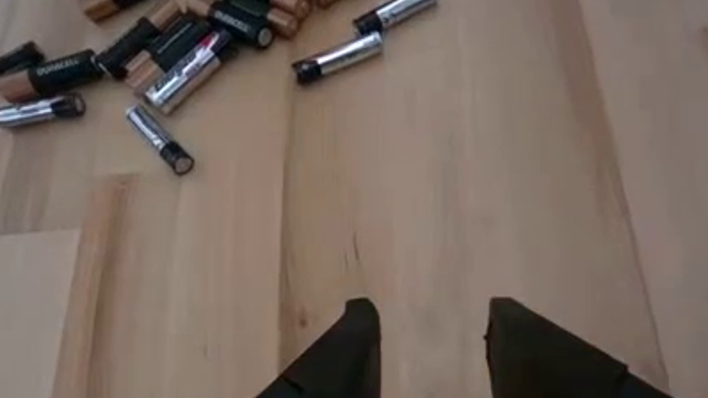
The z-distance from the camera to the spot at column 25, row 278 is 25.2 cm.
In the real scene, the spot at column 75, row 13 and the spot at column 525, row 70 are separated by 24.1 cm, point to point.
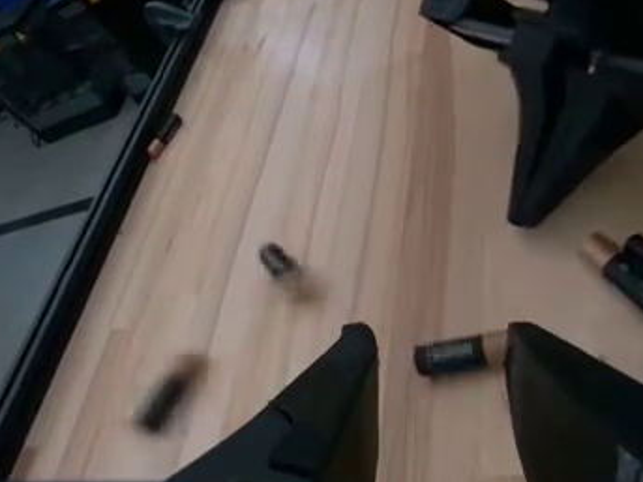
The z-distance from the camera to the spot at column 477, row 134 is 34.4 cm.
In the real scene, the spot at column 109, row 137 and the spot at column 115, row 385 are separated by 249.8 cm, point to point.
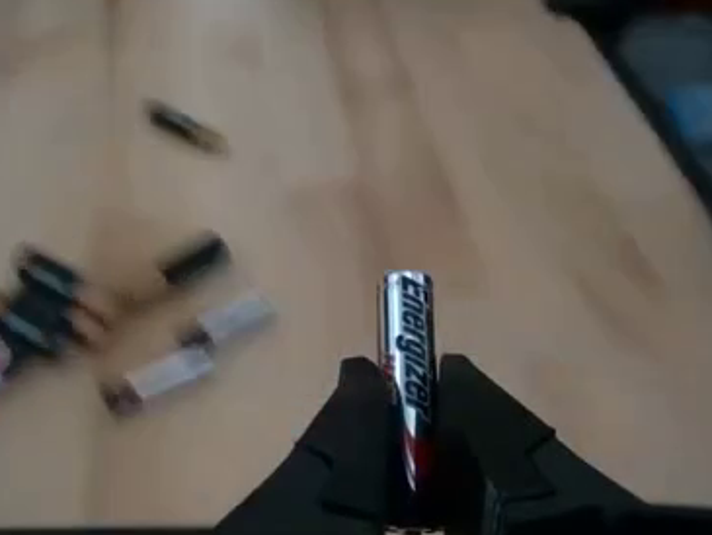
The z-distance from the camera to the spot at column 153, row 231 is 29.3 cm.
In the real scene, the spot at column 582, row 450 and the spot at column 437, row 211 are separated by 13.6 cm, point to point.
